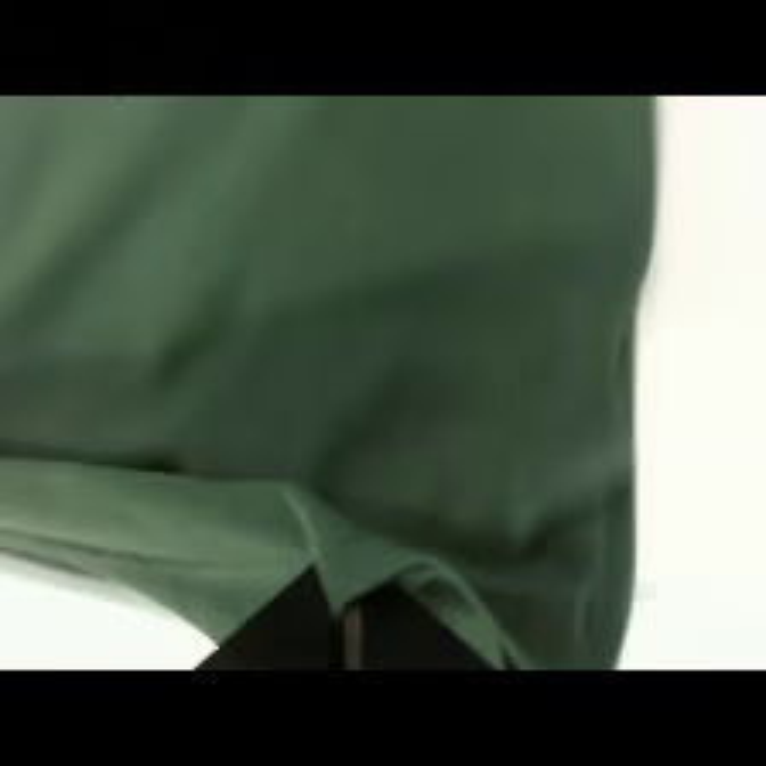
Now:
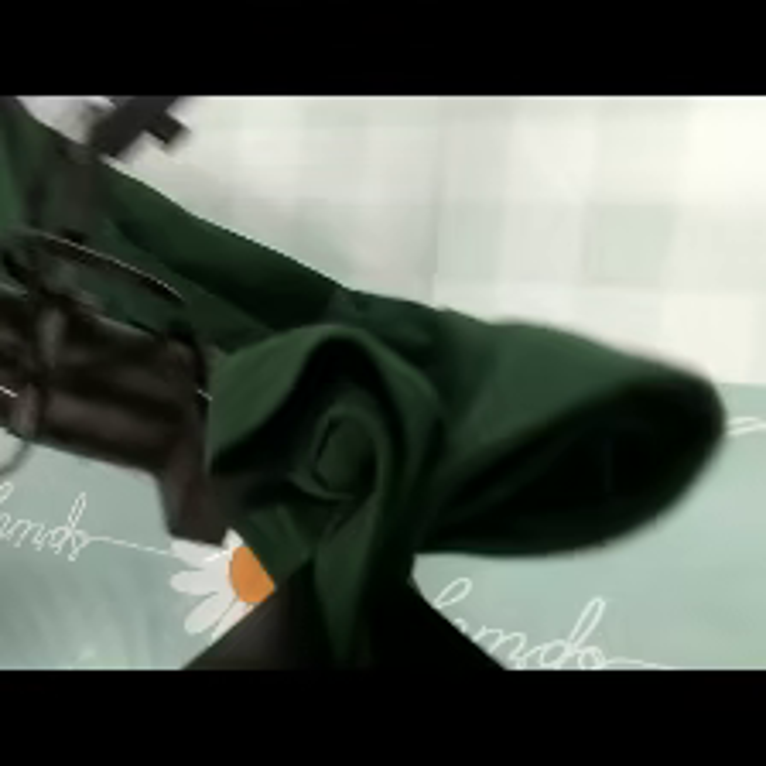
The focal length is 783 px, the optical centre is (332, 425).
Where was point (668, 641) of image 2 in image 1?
out of view
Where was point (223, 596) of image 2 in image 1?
out of view
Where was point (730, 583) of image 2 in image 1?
out of view
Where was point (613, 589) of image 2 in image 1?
out of view
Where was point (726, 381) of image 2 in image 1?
out of view
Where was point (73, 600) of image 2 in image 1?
out of view
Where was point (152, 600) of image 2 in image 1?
out of view
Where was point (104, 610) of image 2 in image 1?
out of view
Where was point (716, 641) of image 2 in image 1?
out of view
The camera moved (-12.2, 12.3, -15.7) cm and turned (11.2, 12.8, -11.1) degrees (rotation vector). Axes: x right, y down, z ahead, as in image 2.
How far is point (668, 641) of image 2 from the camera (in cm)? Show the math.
Match in image 1: out of view, so can't triangulate
Estimated depth ≈ 36.9 cm
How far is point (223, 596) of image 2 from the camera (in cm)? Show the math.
Match in image 1: out of view, so can't triangulate
Estimated depth ≈ 47.3 cm
